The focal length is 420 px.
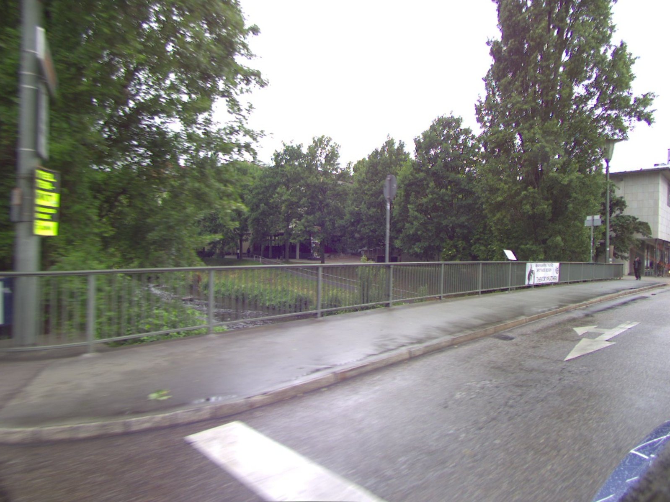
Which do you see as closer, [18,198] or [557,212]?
[18,198]

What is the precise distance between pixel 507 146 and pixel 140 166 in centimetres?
2723

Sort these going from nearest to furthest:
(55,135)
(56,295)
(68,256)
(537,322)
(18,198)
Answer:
(56,295) < (18,198) < (55,135) < (68,256) < (537,322)

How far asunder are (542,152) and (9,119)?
1305 inches

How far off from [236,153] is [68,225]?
12.4 feet

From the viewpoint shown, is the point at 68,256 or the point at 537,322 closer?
the point at 68,256

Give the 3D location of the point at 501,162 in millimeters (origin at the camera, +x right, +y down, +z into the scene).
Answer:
(11618, -5998, 29838)

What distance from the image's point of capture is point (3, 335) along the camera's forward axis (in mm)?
7852

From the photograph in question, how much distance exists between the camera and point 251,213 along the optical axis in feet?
161

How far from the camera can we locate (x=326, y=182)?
44.4 m

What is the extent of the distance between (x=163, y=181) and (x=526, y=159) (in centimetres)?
3005

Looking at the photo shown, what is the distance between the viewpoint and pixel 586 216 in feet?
87.9

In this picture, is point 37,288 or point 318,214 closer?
point 37,288

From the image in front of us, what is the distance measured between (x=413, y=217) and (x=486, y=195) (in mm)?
6079

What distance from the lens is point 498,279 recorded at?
14.0m

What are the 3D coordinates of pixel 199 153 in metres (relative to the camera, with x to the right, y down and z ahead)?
(-2.82, -1.94, 8.42)

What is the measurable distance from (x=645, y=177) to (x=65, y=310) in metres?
48.9

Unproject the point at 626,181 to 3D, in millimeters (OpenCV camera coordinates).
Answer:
(27952, -6423, 41744)

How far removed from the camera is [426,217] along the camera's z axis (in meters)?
33.8

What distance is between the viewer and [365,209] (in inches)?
1510

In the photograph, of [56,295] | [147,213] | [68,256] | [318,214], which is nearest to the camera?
[56,295]

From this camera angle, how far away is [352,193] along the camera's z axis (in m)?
43.1

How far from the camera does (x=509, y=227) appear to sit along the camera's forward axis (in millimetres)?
31682
